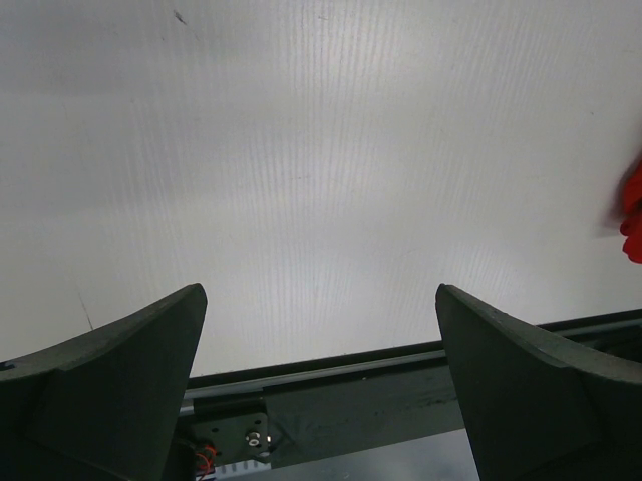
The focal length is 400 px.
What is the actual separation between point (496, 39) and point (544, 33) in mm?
34

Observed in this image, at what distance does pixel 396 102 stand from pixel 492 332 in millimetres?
182

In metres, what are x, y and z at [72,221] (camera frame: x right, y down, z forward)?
(-0.151, -0.015, 0.235)

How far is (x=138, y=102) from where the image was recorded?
0.687 feet

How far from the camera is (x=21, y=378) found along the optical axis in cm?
6.2

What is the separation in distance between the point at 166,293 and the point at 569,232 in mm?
342

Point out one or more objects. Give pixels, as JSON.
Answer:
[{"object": "red t-shirt", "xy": [633, 215]}]

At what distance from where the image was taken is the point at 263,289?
29.9 centimetres

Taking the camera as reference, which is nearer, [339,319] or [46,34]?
[46,34]

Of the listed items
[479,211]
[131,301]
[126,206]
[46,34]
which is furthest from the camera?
[479,211]

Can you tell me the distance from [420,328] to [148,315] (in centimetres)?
30.3

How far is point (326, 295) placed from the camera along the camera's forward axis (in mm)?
318

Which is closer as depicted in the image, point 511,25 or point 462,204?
point 511,25

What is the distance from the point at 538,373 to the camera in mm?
79

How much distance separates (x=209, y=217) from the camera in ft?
0.841

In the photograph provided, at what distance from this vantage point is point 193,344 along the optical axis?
13.8 centimetres

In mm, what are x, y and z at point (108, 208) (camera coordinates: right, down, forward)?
(-130, -23, 237)

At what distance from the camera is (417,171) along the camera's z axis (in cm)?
27.6
